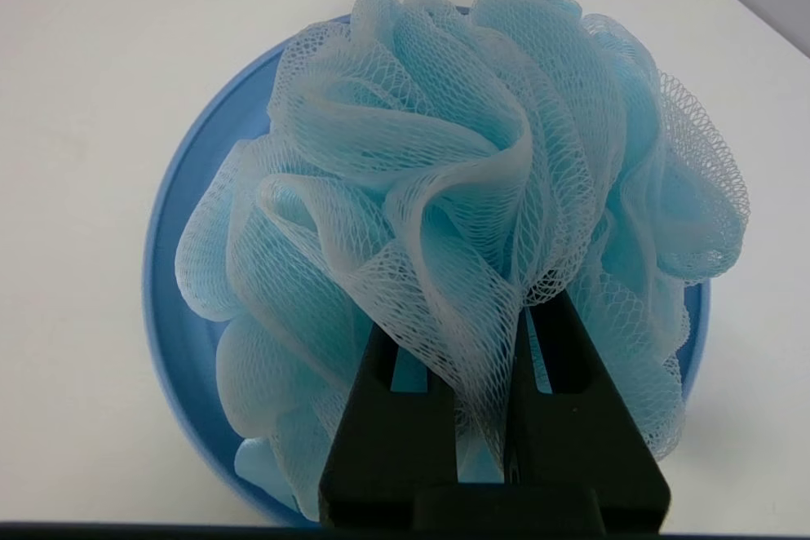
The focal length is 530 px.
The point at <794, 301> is 0.0cm above the table.
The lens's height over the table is 21.8cm.
